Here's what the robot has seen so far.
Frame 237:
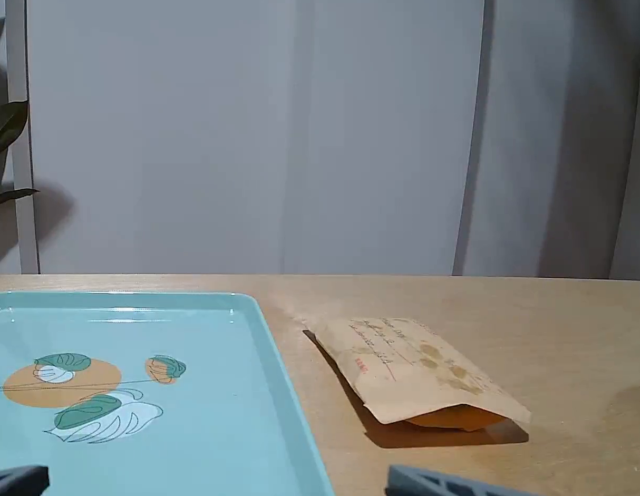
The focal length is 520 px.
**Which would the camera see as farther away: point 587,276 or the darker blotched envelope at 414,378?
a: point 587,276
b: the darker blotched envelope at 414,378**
a

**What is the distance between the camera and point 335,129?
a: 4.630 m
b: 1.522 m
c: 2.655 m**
b

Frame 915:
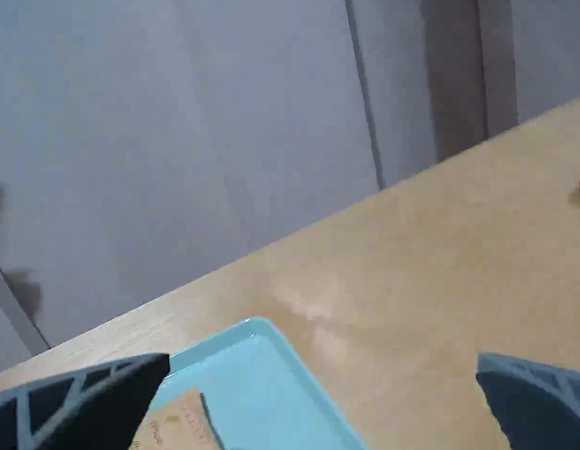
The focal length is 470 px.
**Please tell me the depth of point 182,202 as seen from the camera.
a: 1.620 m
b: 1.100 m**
a

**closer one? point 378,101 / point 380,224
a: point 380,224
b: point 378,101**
a

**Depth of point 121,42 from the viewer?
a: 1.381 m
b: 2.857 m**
a

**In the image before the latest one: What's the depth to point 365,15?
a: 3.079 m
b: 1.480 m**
b

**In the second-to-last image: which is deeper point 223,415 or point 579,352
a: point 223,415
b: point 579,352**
b

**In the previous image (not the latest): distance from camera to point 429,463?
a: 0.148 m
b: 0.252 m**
b

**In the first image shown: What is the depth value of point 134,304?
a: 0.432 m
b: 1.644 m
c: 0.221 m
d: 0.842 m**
a

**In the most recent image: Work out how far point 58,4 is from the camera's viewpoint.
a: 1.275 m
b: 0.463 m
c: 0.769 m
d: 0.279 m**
a

